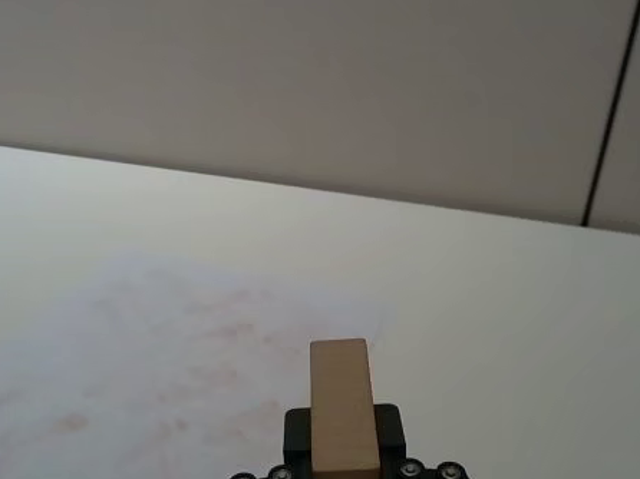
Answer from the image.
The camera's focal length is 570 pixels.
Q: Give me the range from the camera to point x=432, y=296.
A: 35.7 cm
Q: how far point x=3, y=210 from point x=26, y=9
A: 17.2 cm
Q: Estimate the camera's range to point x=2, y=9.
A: 50.1 cm
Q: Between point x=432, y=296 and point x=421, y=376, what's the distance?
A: 6.9 cm
